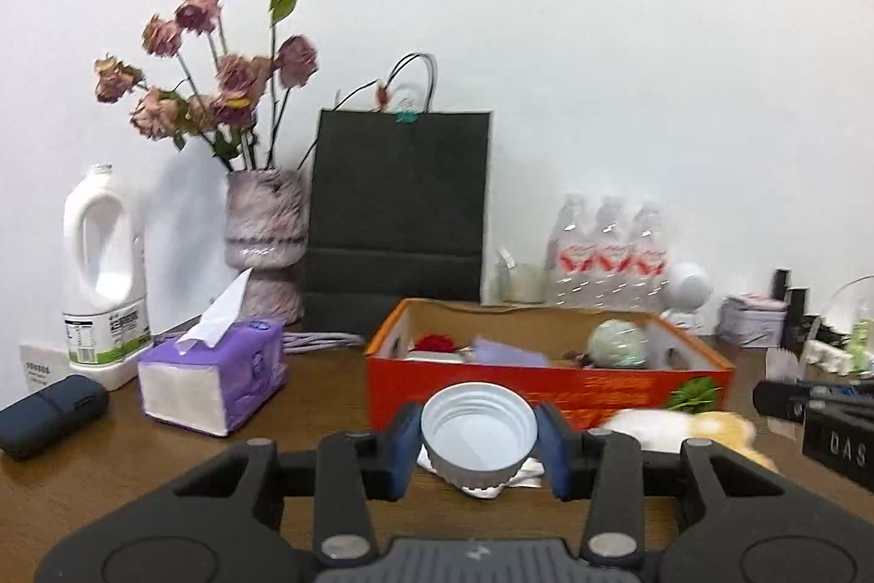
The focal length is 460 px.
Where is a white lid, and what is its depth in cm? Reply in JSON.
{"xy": [478, 436], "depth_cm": 13.5}
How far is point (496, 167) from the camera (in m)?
0.71
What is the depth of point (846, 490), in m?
0.27
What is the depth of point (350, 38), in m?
0.66
